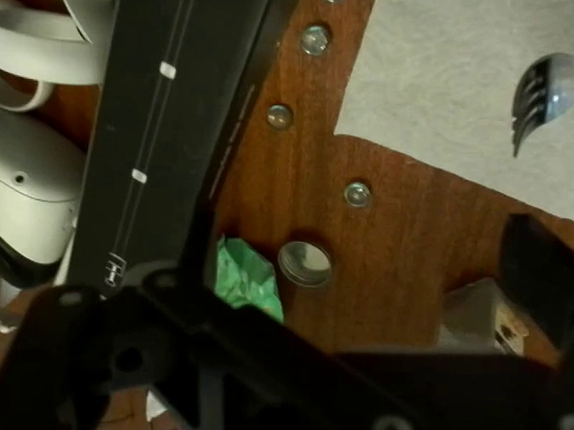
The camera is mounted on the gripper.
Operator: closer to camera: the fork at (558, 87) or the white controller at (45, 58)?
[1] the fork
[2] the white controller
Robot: [1]
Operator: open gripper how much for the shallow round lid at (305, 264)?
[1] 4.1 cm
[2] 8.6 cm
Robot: [1]
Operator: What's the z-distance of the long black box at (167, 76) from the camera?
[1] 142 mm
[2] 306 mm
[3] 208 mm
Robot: [2]
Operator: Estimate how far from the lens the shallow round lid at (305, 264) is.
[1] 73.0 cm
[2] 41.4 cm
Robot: [2]
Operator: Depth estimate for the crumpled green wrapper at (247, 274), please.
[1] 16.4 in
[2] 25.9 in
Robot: [1]
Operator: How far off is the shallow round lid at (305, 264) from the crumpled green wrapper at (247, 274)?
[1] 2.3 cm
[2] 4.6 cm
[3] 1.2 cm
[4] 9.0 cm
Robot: [2]
